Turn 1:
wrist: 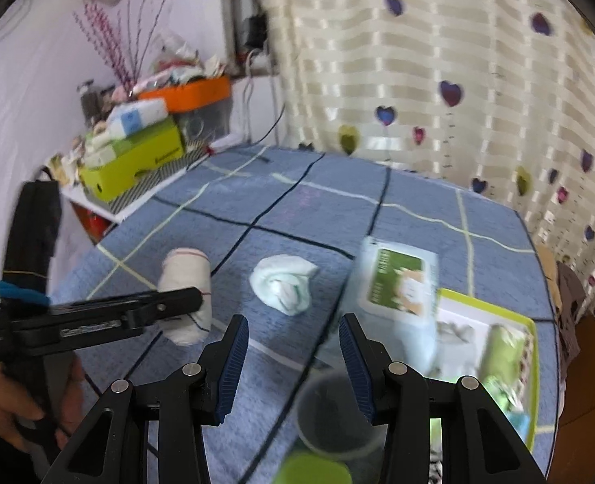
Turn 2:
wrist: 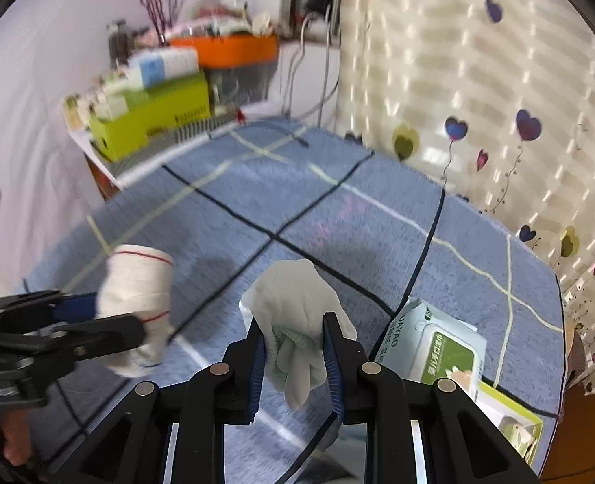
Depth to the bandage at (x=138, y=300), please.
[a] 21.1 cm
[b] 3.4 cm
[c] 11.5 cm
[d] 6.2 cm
[c] 11.5 cm
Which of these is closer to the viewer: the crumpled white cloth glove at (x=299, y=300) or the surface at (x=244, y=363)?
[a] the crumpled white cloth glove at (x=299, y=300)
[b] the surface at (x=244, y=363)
[b] the surface at (x=244, y=363)
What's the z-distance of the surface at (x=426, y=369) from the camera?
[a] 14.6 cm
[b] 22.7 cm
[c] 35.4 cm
[a] 14.6 cm
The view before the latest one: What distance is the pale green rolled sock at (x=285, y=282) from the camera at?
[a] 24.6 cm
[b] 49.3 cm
[a] 24.6 cm
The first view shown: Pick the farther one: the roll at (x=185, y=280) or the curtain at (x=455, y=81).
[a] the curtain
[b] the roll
[a] the curtain
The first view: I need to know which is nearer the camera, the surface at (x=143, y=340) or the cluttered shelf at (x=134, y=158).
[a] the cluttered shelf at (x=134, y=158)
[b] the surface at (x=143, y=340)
[b] the surface at (x=143, y=340)
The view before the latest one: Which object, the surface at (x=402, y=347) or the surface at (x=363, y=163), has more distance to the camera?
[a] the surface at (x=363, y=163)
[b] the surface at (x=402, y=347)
[a] the surface at (x=363, y=163)
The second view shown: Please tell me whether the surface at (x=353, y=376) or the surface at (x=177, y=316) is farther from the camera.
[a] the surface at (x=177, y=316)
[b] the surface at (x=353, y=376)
[a] the surface at (x=177, y=316)
